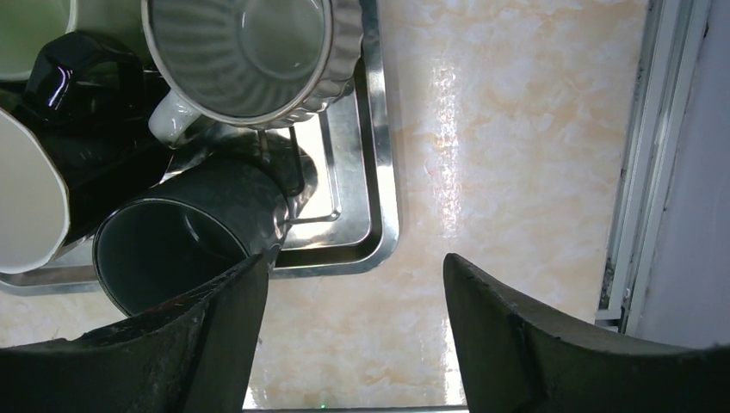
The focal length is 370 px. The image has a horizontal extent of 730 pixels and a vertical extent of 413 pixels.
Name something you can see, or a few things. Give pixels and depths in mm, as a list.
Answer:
- metal frame rail (640, 156): 256 mm

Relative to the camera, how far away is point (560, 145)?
0.249 metres

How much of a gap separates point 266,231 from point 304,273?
7.6cm

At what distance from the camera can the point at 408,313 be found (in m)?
0.309

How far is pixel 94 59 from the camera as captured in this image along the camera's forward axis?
6.09 inches

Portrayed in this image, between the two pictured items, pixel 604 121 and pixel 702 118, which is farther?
pixel 702 118

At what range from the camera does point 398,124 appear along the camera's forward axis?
0.251 metres

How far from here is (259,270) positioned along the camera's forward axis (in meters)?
0.133

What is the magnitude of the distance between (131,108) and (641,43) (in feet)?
0.991

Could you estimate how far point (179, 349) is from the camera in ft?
0.243

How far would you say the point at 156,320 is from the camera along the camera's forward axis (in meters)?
0.080

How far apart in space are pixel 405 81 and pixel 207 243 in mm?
187

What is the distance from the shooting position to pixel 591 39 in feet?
0.735

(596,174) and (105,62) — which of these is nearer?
(105,62)

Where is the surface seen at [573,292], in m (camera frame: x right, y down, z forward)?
(0.165, 0.067, 0.293)

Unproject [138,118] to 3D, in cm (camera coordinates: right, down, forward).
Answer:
(-13.4, -5.3, 21.7)

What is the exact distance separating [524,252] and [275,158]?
0.198m

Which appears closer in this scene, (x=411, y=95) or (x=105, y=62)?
(x=105, y=62)
